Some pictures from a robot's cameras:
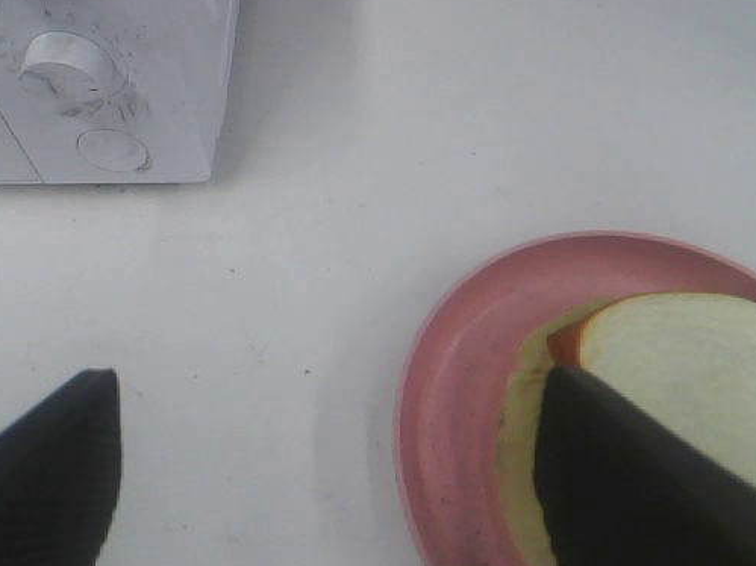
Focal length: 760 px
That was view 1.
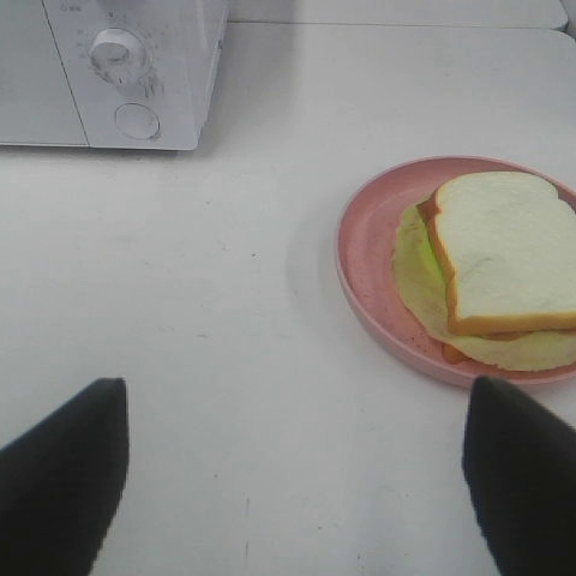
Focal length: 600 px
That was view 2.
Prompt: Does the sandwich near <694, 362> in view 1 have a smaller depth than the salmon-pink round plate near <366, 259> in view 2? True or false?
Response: True.

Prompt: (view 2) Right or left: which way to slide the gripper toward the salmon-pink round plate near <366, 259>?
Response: right

